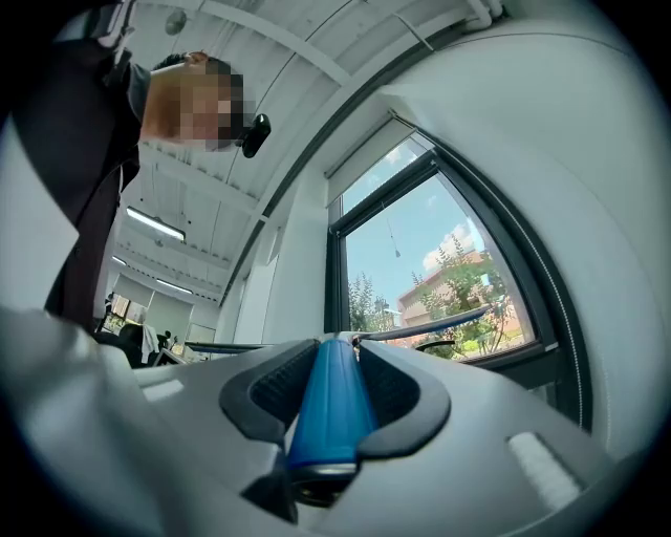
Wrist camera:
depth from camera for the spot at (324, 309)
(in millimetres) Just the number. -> 730
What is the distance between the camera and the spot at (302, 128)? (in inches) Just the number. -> 47.4
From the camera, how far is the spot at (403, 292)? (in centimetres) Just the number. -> 62.5
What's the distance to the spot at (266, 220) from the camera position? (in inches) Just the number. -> 74.6
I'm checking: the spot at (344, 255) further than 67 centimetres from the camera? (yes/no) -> Yes
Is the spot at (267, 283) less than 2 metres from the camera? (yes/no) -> Yes
